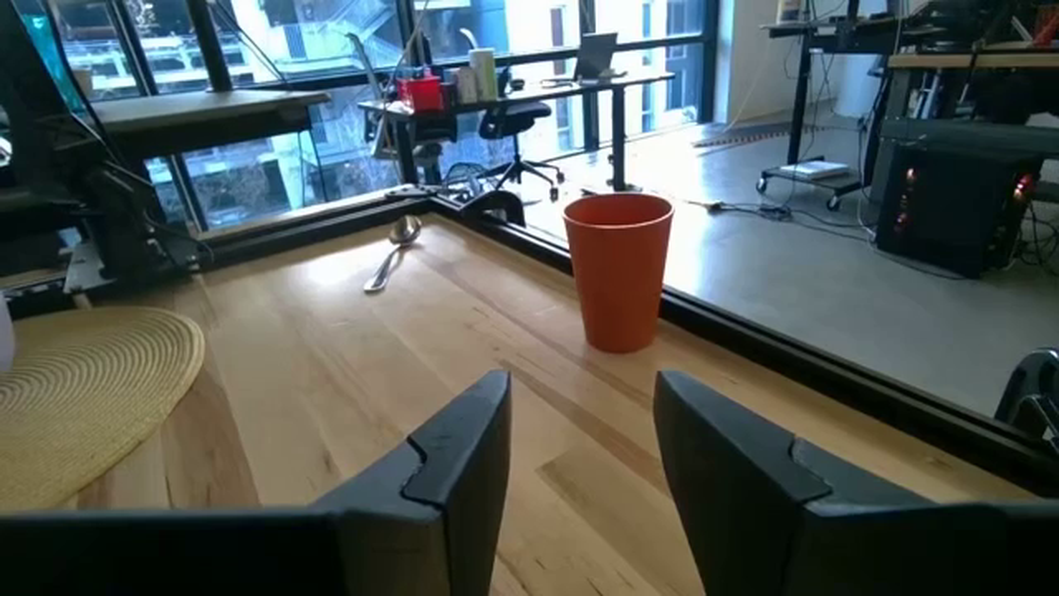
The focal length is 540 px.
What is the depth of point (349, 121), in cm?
338.7
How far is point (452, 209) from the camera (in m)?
0.730
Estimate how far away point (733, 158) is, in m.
4.245
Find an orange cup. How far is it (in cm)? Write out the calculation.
Position in the image: (608, 290)
Edges: (618, 194), (618, 351)
Size in pixels = 351 - 194 = 157 px
Actual size: about 11.9 cm
Depth = focal length * actual size / size in pixels = 540 * 11.9 / 157 = 40.9 cm
